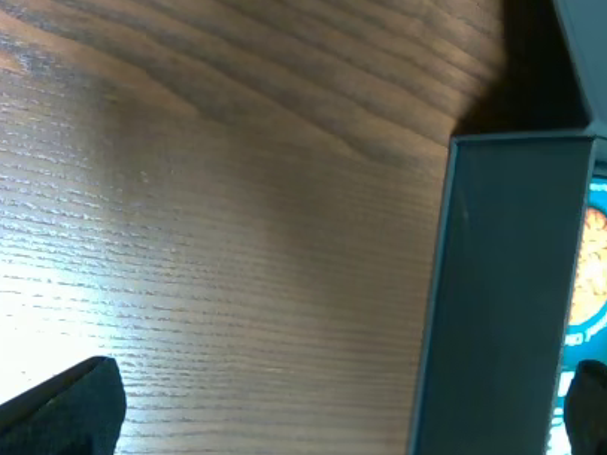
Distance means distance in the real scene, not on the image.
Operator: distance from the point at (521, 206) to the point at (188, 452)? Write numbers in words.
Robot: Eighteen centimetres.
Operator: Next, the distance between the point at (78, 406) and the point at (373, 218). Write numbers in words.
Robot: Seventeen centimetres.
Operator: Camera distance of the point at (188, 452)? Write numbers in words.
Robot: Twenty-two centimetres.
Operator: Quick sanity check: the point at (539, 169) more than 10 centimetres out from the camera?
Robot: Yes.
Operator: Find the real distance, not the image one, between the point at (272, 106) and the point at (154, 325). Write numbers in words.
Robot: Ten centimetres.
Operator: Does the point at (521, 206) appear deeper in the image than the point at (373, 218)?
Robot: No.
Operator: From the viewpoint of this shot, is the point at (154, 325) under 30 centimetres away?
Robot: Yes.
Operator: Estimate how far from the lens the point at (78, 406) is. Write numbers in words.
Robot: Eight centimetres.
